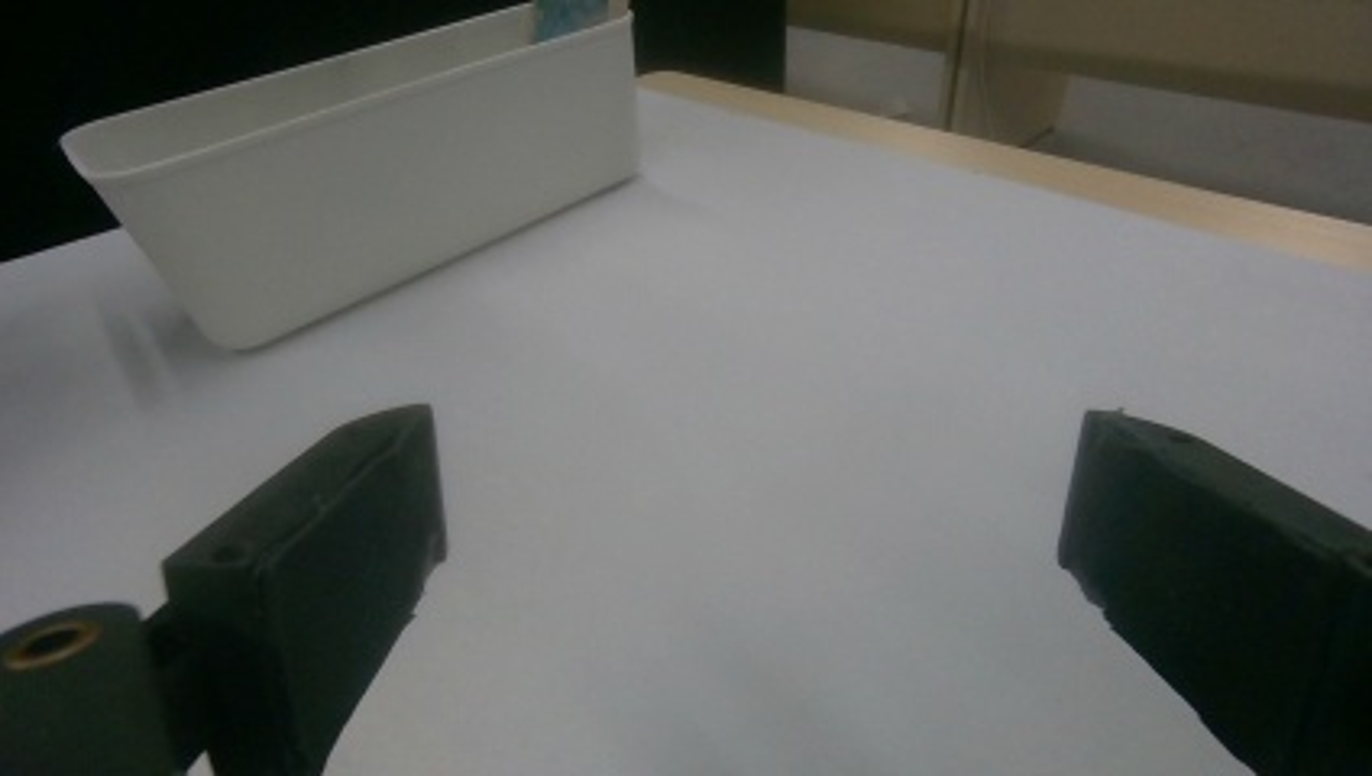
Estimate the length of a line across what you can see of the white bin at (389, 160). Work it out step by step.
Physical size: about 25.8 cm
Edge pixels: (136, 244), (635, 108)
Size in pixels = sqrt((635 - 136)^2 + (244 - 108)^2) = 517 px
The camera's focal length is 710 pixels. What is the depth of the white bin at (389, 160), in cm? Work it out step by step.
Distance from the camera = focal length * physical size / size in pixels = 710 * 25.8 / 517 = 35.4 cm
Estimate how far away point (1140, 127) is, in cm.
206.5
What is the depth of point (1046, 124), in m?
2.084
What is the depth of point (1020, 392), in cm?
26.9
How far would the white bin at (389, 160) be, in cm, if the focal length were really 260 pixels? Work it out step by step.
Distance from the camera = focal length * physical size / size in pixels = 260 * 25.8 / 517 = 13.0 cm
